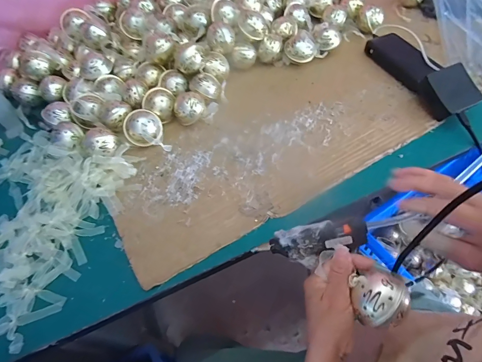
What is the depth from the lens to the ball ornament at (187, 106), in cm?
54.4
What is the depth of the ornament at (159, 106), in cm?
55.2
